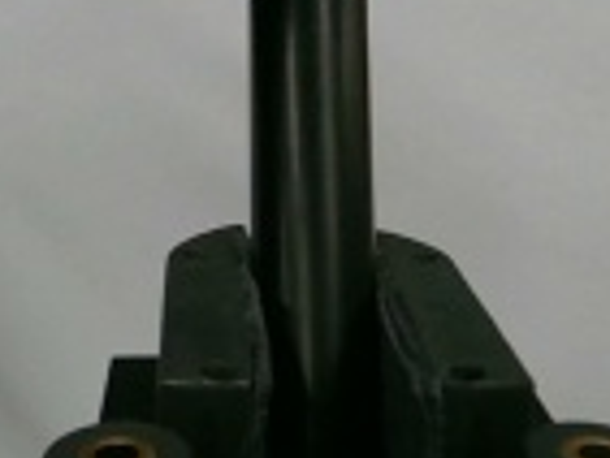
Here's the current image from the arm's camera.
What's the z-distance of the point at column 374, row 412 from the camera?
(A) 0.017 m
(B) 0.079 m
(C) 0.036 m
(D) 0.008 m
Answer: (B) 0.079 m
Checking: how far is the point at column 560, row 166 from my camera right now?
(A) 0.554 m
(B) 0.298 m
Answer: (B) 0.298 m
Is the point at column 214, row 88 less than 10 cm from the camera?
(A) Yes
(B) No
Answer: (B) No
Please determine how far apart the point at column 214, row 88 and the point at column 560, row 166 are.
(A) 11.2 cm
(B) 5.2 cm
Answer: (A) 11.2 cm
